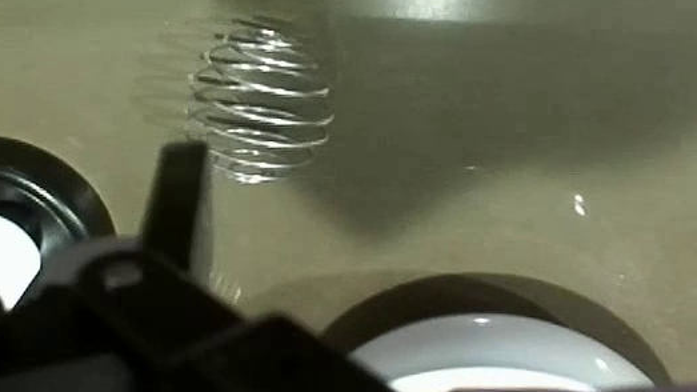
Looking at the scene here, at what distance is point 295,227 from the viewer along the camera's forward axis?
1.289ft

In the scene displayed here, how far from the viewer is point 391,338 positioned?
370mm

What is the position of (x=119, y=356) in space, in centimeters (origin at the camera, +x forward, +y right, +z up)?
(10.7, -2.5, -1.7)

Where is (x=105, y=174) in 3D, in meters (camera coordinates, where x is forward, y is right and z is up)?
(0.388, -0.097, 0.009)

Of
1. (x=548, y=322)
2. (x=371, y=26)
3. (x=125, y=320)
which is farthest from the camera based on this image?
(x=548, y=322)

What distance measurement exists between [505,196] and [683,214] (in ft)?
0.215

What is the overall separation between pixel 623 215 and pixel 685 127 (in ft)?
0.137

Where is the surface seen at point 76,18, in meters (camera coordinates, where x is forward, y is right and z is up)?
(0.355, -0.101, 0.066)

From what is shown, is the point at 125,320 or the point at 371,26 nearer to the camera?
the point at 125,320

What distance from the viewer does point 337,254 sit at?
1.305ft

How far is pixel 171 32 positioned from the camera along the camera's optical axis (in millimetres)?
354

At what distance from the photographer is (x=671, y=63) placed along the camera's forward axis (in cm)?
34.6

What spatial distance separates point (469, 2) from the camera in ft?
1.113

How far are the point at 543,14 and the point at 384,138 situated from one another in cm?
7.5

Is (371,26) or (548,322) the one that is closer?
(371,26)

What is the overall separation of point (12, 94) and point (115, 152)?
46 millimetres

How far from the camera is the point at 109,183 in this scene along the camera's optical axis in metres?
0.390

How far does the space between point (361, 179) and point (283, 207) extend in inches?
1.35

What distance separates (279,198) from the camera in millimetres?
387

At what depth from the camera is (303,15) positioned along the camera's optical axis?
1.139 ft

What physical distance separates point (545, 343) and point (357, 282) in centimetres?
8.3

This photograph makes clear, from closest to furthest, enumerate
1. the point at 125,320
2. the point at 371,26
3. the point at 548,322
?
the point at 125,320
the point at 371,26
the point at 548,322

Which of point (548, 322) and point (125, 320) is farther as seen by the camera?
point (548, 322)
